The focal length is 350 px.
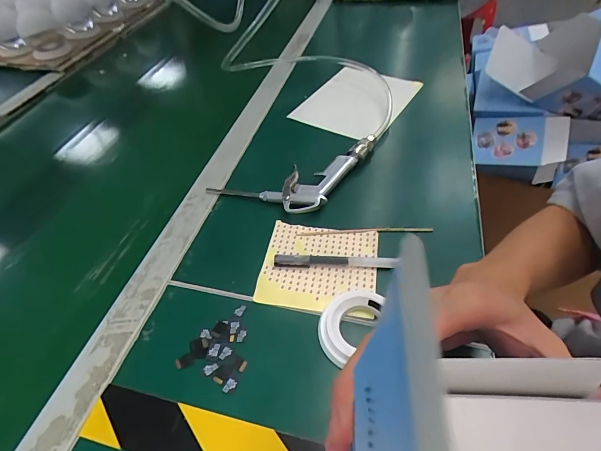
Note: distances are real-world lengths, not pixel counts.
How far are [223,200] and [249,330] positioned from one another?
6.84 inches

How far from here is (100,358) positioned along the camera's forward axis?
0.994 feet

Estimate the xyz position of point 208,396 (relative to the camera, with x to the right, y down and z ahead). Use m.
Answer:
(-0.073, 0.135, 0.278)

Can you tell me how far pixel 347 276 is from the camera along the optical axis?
343mm

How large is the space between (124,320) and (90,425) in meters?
0.086

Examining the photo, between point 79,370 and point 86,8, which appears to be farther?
point 86,8

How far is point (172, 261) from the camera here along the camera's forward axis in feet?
1.217

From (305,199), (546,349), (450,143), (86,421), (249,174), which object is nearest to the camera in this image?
(546,349)

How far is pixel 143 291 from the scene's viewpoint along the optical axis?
0.347 metres

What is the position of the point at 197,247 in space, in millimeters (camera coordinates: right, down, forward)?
(-109, 23, 375)

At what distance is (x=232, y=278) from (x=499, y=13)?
2.058 meters

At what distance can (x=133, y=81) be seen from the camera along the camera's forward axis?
33.79 inches

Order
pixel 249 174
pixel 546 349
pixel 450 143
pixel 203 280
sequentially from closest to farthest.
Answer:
pixel 546 349 < pixel 203 280 < pixel 249 174 < pixel 450 143

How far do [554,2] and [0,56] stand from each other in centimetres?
171.0

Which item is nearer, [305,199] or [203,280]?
[203,280]

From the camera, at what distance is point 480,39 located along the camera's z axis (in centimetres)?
88.6

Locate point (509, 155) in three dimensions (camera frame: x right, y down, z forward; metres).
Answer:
(0.411, -0.138, 0.694)

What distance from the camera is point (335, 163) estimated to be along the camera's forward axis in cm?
42.9

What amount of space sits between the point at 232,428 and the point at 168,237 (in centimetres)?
21.3

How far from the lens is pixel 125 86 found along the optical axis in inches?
34.25

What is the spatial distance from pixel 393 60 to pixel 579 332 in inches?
39.16

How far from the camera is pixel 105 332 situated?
319mm
